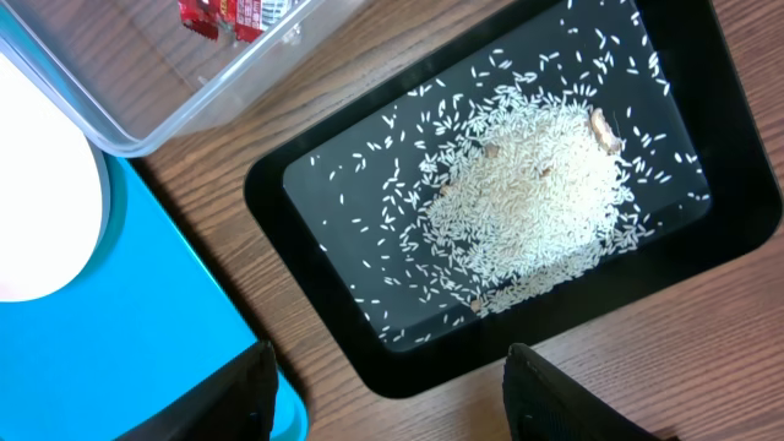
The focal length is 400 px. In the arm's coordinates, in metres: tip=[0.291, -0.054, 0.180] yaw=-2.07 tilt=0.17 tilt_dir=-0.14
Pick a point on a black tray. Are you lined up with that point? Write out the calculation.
Black tray: at (401, 369)
Spot straight below the gripper: (405, 196)
Offset right in the picture ≈ 0.000 m
Offset up in the picture ≈ -0.129 m
Picture right, in the arm's axes = (cos(yaw), sin(yaw)) = (cos(-2.07), sin(-2.07)) = (-0.479, -0.878)
Picture up, in the arm's axes = (-sin(yaw), cos(yaw)) = (0.878, -0.479)
Move = offset right × picture right + offset up × picture up = 0.000 × (-0.479, -0.878) + (-0.129) × (0.878, -0.479) = (-0.113, 0.062) m
Goal = tip + move = (0.291, -0.054) + (-0.113, 0.062) = (0.178, 0.008) m
Distance to move = √((-0.113)² + 0.062²) = 0.129 m
Lined up (within 0.02 m)? 0.129 ≥ 0.02, so no
